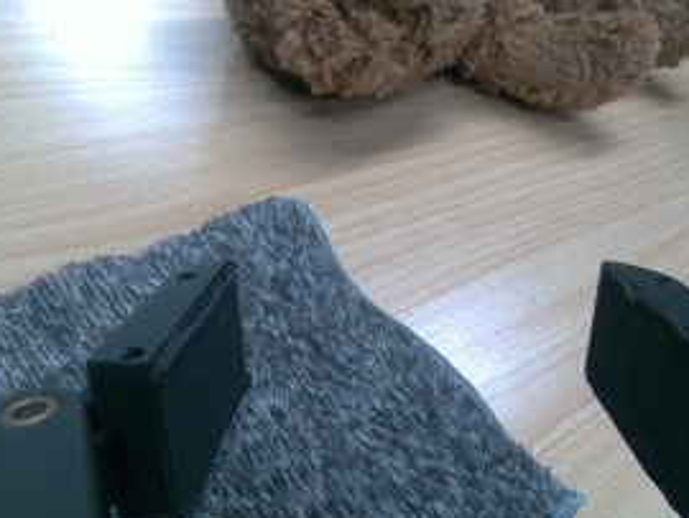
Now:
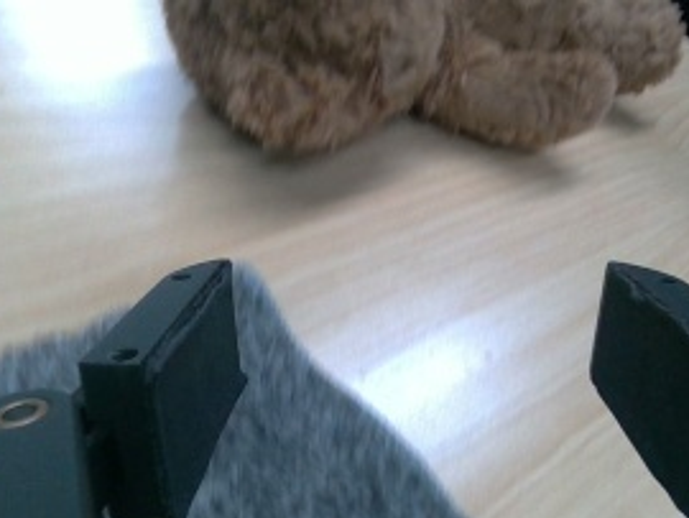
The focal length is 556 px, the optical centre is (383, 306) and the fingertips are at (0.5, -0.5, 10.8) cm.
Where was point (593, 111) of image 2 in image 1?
[635, 72]
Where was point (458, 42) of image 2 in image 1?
[501, 2]
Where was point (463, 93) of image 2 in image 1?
[504, 52]
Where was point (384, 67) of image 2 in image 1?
[433, 16]
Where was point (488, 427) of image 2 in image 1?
[535, 366]
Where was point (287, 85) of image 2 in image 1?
[339, 28]
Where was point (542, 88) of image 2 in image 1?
[584, 48]
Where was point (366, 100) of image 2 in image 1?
[413, 50]
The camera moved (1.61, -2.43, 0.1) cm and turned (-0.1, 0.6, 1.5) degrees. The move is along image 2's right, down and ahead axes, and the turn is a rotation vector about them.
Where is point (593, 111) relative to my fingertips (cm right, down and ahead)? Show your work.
Same point in image 1: (635, 72)
Lens distortion: small
Without the rotation = (635, 72) rotated by (0.1, -0.6, -1.5) degrees = (622, 66)
Shift in y = 66 − 111 = -45 px
Pixels from centre = 66 − 306 = -240 px
Depth = (focal length × move down − pixels from centre × move ahead) / shift = (556 × (-2.43) − (-240) × 0.1) / (-45) = (-1351.08 − (-24)) / (-45) = -1327.08 / (-45) = 29.5 cm
Right of the camera ≈ 11.3 cm
Down from the camera ≈ -10.5 cm
Offset = (right, down, depth) − fingertips = (11.3, -10.5, 29.5) − (0.5, -0.5, 10.8) = (10.8, -10.0, 18.7) cm
Between the fingers? no
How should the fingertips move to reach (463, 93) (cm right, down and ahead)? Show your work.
Same point in image 1: (504, 52)
Lens distortion: small
Without the rotation = (504, 52) rotated by (0.1, -0.6, -1.5) degrees = (491, 48)
Shift in y = 48 − 93 = -45 px
Pixels from centre = 48 − 306 = -258 px
Depth = (focal length × move down − pixels from centre × move ahead) / shift = (556 × (-2.43) − (-258) × 0.1) / (-45) = (-1351.08 − (-25.8)) / (-45) = -1325.28 / (-45) = 29.5 cm
Right of the camera = (x − centre x) × depth / focal length = (463 − 383) × 29.5 / 556 = 4.2 cm
Down from the camera = (y − centre y) × depth / focal length = (93 − 306) × 29.5 / 556 = -11.3 cm
Offset = (right, down, depth) − fingertips = (4.2, -11.3, 29.5) − (0.5, -0.5, 10.8) = (3.7, -10.8, 18.7) cm
Between the fingers? no
